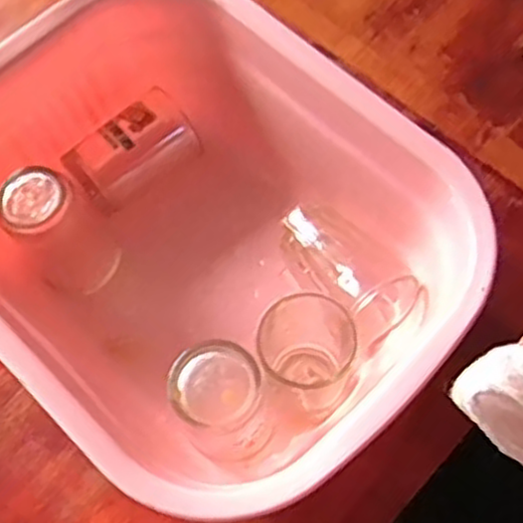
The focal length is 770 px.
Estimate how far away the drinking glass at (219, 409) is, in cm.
43.0
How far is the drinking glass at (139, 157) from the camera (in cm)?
51.4
